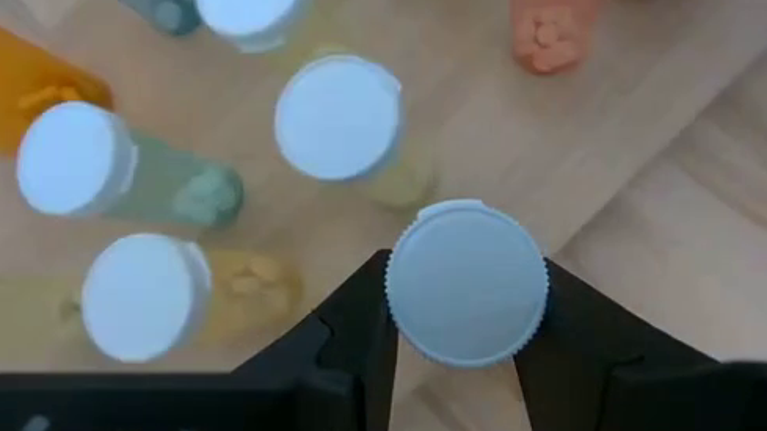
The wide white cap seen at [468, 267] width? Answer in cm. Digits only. 2.6
